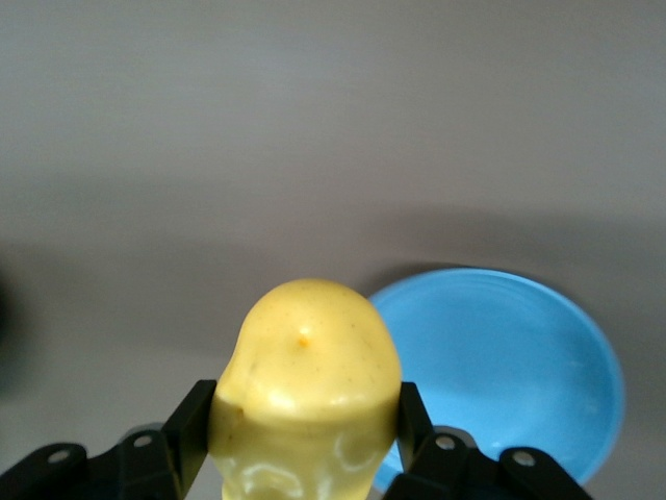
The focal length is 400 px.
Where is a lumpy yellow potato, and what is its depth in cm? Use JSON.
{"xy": [304, 408], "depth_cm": 12.7}
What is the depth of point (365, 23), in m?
0.253
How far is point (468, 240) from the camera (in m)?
0.274
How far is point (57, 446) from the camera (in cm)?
10.7
